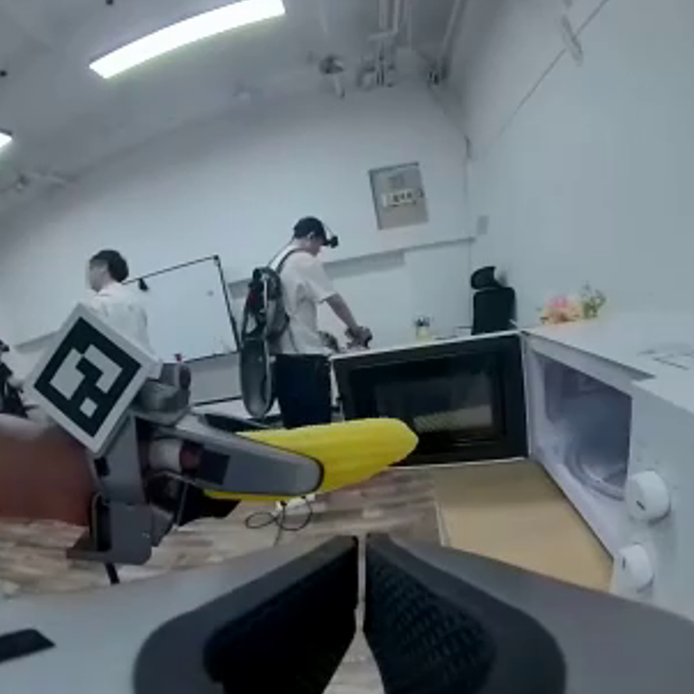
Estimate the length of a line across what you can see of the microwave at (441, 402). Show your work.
True span ~ 33.8 cm
Edges: (345, 413), (526, 393)
Span in the image = sqrt((526 - 345)**2 + (413 - 393)**2) = 182 px
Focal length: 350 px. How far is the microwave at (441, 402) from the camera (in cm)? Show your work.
Depth = focal length * true span / span in the image = 350 * 33.8 / 182 = 65.0 cm
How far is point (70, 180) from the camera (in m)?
2.941
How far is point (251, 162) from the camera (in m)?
2.906
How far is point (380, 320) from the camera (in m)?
3.238
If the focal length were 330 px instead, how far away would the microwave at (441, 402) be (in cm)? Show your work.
Depth = focal length * true span / span in the image = 330 * 33.8 / 182 = 61.3 cm
